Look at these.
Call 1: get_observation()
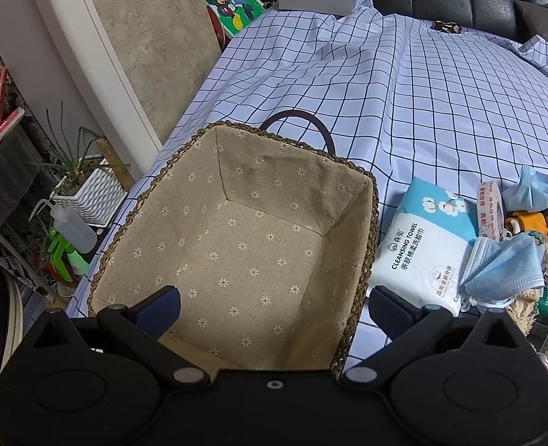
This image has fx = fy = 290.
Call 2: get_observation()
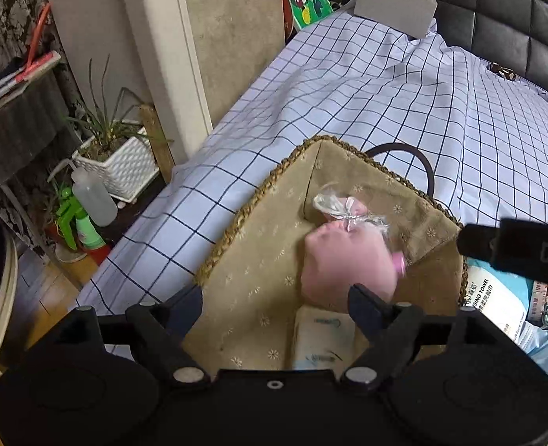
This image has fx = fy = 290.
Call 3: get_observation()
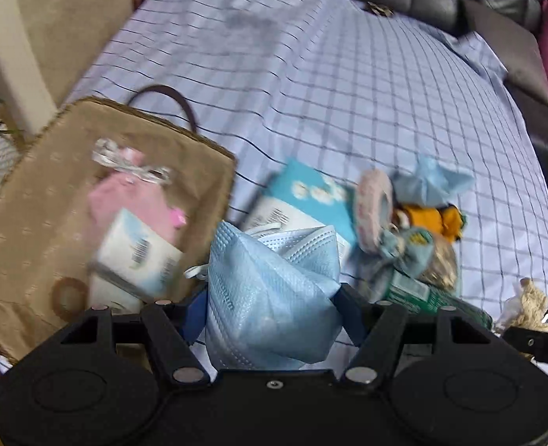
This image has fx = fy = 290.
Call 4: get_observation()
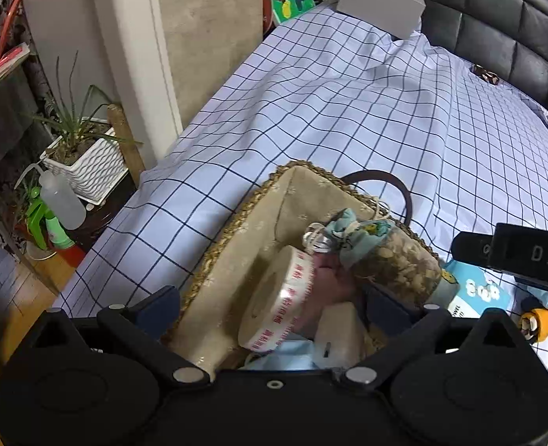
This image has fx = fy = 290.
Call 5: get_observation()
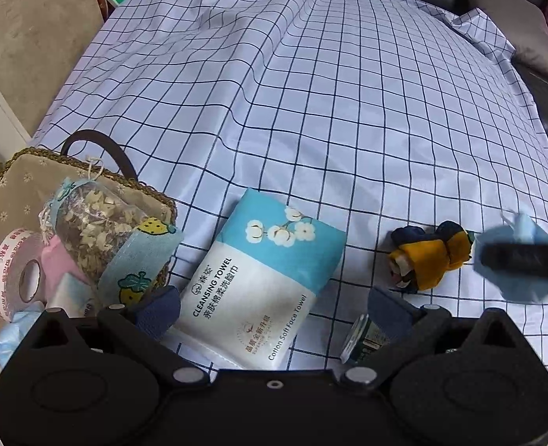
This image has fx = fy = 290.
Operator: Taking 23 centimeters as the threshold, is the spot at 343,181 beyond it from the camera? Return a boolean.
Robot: true
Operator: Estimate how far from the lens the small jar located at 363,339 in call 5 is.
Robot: From the lens, the small jar located at 363,339 in call 5 is about 22.5 centimeters away.
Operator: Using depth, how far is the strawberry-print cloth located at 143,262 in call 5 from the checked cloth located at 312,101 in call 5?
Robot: The checked cloth located at 312,101 in call 5 lies at a distance from the strawberry-print cloth located at 143,262 in call 5 of about 29.6 centimeters.
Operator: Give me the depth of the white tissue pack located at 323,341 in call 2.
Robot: Along the camera's viewing axis, the white tissue pack located at 323,341 in call 2 is 23.1 centimeters out.
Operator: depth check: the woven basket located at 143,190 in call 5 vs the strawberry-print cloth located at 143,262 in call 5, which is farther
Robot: Of the woven basket located at 143,190 in call 5 and the strawberry-print cloth located at 143,262 in call 5, the one sitting further away is the woven basket.
